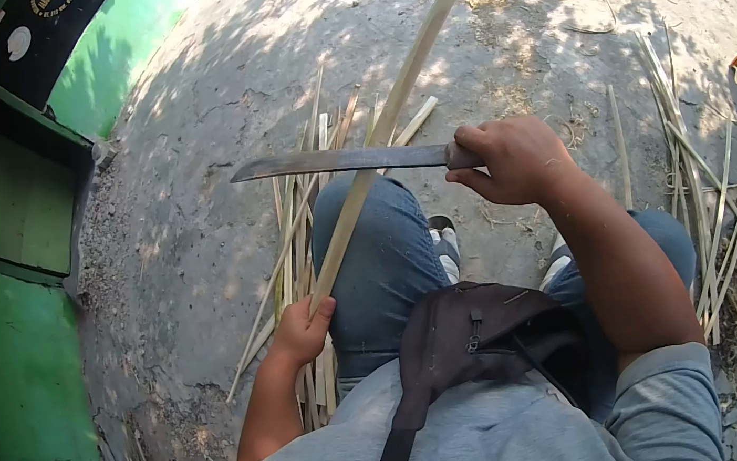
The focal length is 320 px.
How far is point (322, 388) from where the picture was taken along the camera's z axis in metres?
0.750

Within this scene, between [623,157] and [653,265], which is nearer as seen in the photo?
[653,265]

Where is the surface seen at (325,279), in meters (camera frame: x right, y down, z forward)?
(-0.057, 0.064, 0.420)

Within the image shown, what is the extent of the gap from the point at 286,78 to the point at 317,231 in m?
0.858

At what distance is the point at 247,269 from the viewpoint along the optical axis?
35.51 inches

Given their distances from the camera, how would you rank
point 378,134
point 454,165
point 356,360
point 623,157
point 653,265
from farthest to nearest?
point 623,157
point 356,360
point 378,134
point 454,165
point 653,265

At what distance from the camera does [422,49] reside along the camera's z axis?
34.5 centimetres

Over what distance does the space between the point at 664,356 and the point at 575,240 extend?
156 mm

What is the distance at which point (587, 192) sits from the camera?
10.22 inches

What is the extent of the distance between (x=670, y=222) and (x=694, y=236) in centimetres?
58.1

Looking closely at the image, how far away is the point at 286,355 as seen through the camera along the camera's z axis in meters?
0.391

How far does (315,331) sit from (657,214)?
47.1 centimetres

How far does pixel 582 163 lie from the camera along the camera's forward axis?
0.696 metres

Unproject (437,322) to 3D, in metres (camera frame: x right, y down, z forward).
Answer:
(0.072, 0.100, 0.332)

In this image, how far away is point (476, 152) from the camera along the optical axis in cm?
32.0

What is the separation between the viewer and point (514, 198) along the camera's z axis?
0.312m

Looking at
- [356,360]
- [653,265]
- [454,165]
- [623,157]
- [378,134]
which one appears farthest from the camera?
[623,157]

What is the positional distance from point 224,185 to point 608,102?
1225 mm

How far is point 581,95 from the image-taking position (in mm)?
727

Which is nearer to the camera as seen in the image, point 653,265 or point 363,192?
point 653,265

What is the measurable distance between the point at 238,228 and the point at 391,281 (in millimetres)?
686

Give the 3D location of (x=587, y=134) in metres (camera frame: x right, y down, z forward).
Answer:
(0.589, -0.264, 0.704)
